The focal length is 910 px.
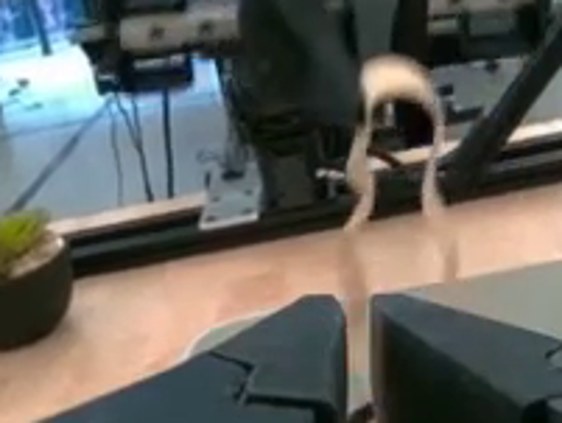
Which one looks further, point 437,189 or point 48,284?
point 437,189

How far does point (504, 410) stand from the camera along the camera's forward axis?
71 millimetres

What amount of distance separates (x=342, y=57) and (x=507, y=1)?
0.092 meters

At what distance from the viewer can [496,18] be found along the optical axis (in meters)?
0.376

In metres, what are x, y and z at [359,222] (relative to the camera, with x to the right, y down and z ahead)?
(0.061, 0.008, 0.713)

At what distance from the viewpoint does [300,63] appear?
1.104 ft

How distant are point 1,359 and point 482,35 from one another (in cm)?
42.2

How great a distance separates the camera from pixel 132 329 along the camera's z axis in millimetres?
638

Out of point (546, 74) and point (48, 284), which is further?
point (546, 74)

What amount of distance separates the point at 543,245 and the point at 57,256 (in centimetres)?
34.4

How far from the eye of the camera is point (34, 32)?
14.820ft

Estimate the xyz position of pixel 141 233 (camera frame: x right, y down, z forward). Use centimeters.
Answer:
(-12.4, 1.9, 80.2)

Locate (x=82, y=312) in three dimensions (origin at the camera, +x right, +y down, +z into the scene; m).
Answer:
(-0.150, 0.076, 0.686)

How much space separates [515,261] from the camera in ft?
2.009

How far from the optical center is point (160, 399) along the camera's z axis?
67mm

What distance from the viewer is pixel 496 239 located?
0.657 m

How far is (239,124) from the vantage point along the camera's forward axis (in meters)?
0.757

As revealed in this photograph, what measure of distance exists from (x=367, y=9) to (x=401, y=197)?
0.434 meters

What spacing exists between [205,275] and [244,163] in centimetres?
18.3

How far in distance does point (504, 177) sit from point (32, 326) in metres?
0.389
